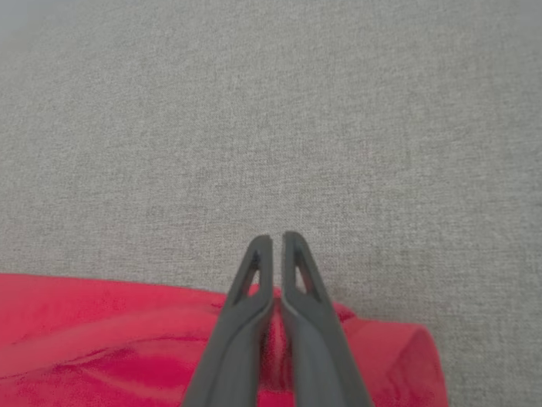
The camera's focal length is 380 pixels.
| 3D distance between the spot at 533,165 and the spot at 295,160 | 0.094 meters. |
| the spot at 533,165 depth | 0.138 meters. |
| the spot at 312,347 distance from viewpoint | 0.069 meters. |
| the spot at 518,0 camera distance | 0.164 meters. |
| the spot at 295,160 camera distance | 0.178 meters. |
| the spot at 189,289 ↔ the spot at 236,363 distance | 0.116 meters. |
